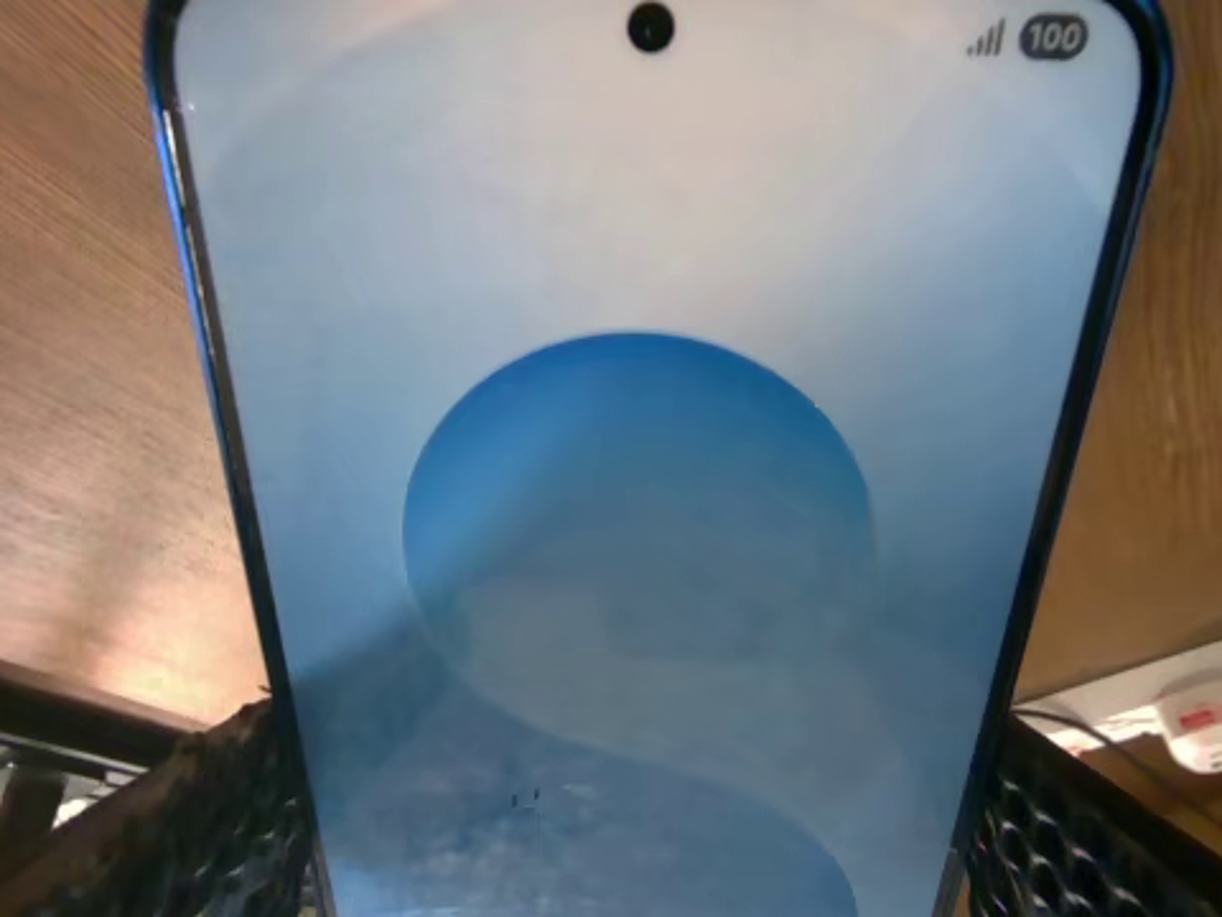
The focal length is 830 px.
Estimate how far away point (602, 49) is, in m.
0.063
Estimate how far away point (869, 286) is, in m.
0.069
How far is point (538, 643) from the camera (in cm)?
8.5
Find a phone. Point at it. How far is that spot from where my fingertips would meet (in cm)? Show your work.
Where the fingertips would meet: at (644, 753), depth ≈ 9.5 cm
Phone: at (655, 266), depth ≈ 7.0 cm
Ahead = object depth - fingertip depth = 7.0 - 9.5 = -2.5 cm
Right of the fingertips ≈ 0.1 cm
Down from the fingertips ≈ -5.0 cm
Distance = √(ahead² + right² + down²) = √((-2.5)² + 0.1² + (-5.0)²) = 5.6 cm
